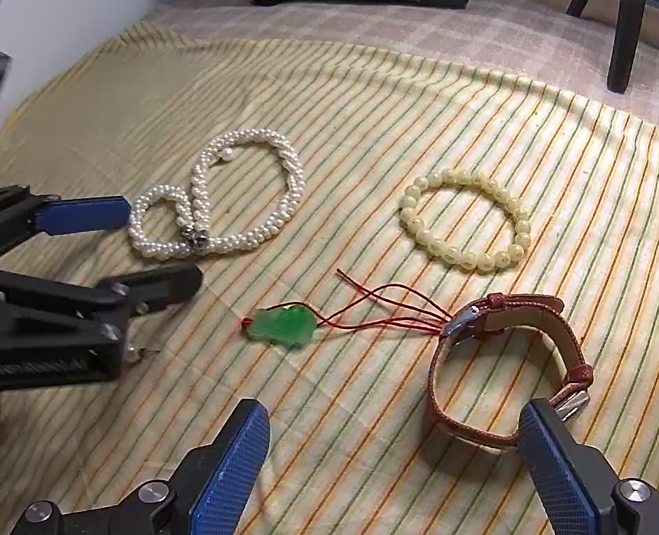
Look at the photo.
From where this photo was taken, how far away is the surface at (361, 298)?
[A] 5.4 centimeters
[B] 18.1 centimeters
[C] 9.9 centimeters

[B]

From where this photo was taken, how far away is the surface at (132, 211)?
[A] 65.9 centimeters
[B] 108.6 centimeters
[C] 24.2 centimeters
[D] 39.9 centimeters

[C]

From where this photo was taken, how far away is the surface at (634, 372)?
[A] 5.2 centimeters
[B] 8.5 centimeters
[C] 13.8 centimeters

[C]

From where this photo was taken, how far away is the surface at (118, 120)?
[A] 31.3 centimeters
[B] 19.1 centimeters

[A]

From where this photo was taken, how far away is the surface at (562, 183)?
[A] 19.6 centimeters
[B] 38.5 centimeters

[A]

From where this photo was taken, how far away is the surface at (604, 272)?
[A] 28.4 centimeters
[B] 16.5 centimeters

[B]

